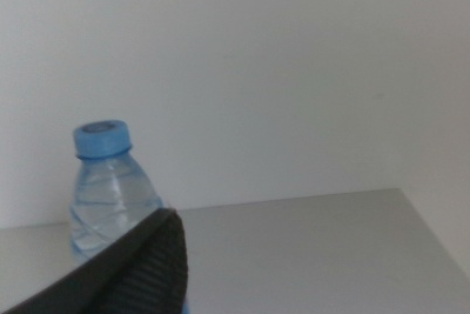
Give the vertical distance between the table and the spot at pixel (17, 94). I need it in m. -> 0.146 meters
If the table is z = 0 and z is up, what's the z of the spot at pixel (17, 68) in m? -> 0.172 meters
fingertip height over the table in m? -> 0.208 meters
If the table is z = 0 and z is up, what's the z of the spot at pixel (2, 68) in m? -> 0.172 meters
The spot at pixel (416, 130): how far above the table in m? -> 0.077 meters
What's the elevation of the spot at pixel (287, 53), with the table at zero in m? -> 0.173 meters
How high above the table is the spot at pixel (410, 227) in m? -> 0.000 meters
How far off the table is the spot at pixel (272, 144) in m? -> 0.073 meters
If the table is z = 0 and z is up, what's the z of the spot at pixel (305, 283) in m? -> 0.000 meters
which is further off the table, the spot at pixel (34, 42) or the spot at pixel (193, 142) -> The spot at pixel (34, 42)
